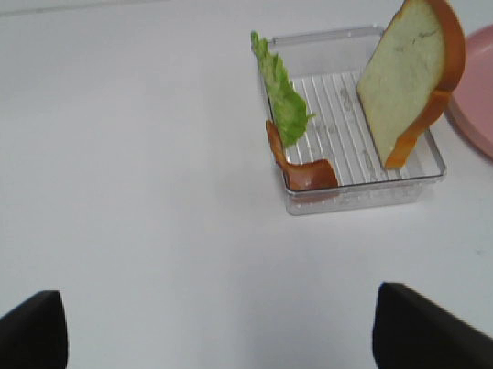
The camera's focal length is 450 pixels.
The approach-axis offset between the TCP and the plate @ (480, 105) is 35.6 centimetres.
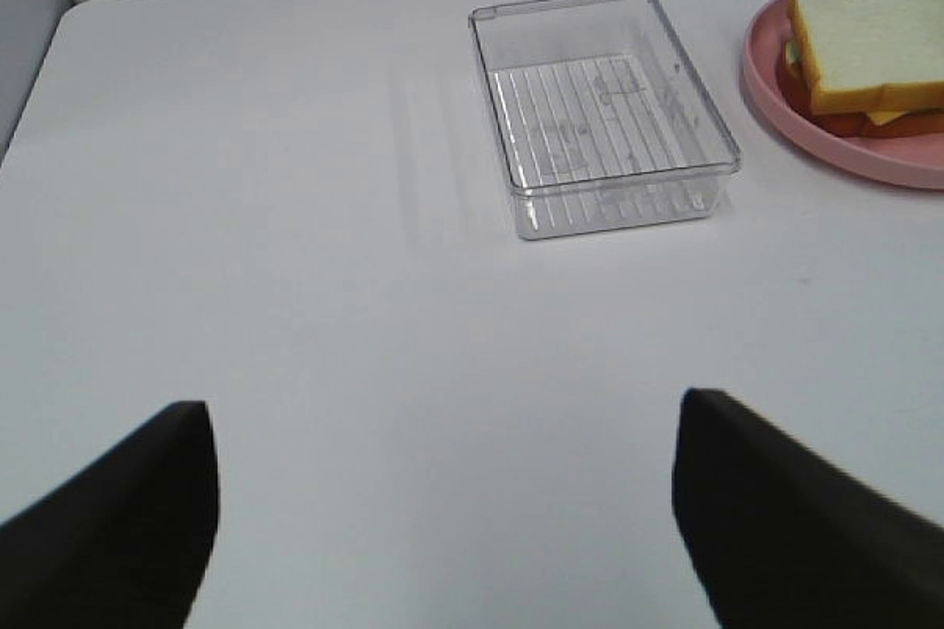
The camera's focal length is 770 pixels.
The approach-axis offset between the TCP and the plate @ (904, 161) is 34.5 centimetres.
